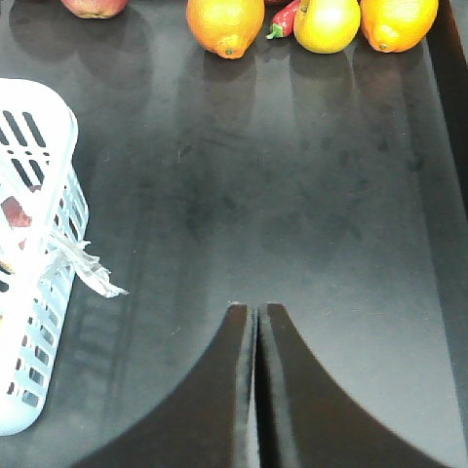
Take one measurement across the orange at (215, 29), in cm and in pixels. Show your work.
Real size ≈ 8.4 cm
Opposite edges: (190, 29), (259, 29)
Apparent size = 259 - 190 = 69 px
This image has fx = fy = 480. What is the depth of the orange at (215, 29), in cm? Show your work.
Depth = focal length * real size / apparent size = 480 * 8.4 / 69 = 58.4 cm
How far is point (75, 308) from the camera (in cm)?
45.6
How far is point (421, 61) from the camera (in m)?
0.640
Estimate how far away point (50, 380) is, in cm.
42.6
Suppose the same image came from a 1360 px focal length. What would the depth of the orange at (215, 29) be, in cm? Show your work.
Depth = focal length * real size / apparent size = 1360 * 8.4 / 69 = 165.6 cm
